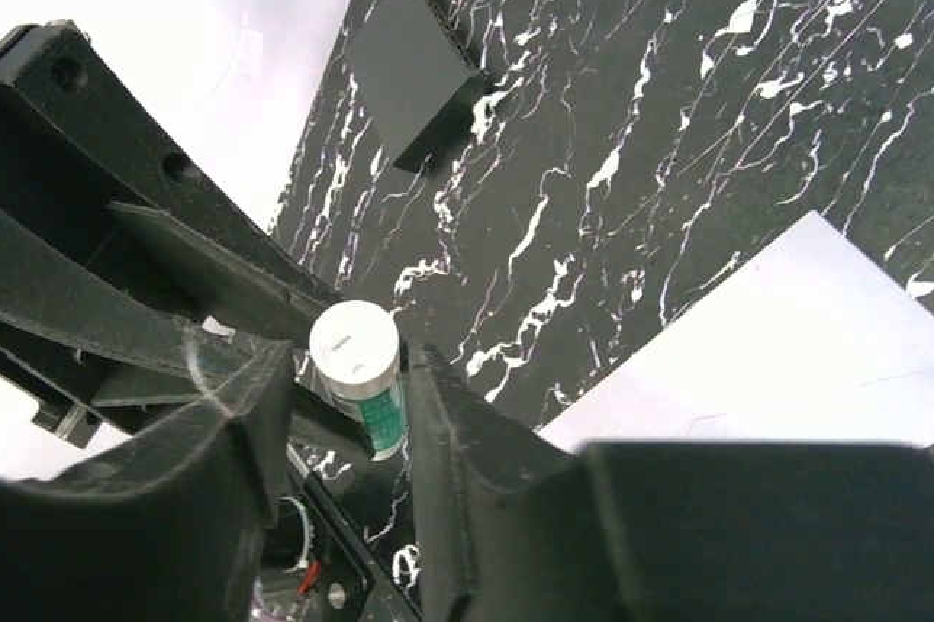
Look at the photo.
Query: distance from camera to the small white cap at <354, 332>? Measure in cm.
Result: 14 cm
